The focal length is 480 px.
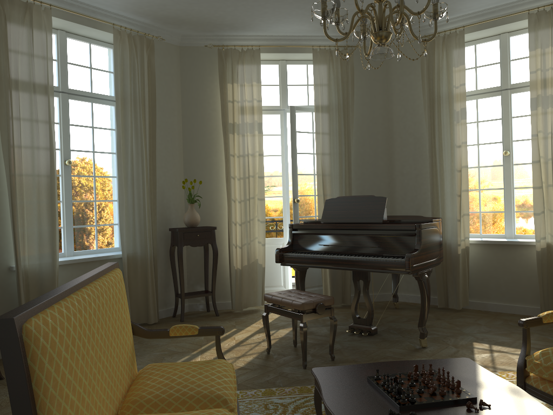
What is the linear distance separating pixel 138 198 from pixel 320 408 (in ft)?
12.2

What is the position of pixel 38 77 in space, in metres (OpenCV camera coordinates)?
(-2.33, -1.28, 4.69)

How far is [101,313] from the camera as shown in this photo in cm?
199

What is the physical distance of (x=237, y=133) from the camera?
6.18 m

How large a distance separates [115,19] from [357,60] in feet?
10.3

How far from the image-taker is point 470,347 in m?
4.41

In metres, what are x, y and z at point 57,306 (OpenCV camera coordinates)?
(-0.72, 0.33, 1.59)

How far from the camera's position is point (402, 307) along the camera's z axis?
6139mm

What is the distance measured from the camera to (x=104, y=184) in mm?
5759

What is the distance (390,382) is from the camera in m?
2.16

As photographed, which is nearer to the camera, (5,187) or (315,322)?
(5,187)

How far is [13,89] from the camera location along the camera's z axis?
14.9ft

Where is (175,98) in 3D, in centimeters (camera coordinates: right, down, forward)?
(-132, -141, 622)

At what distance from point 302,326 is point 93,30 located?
4.03 m

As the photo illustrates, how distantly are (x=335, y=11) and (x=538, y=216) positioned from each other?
12.7 ft

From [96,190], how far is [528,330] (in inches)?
186

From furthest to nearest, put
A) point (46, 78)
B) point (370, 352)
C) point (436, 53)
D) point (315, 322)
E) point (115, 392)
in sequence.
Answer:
point (436, 53), point (315, 322), point (46, 78), point (370, 352), point (115, 392)

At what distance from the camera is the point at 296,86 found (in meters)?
6.78

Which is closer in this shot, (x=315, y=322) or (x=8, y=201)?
(x=8, y=201)

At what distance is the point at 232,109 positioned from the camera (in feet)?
20.2

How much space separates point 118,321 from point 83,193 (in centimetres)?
370

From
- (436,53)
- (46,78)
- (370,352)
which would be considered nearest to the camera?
(370,352)

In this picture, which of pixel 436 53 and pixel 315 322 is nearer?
pixel 315 322
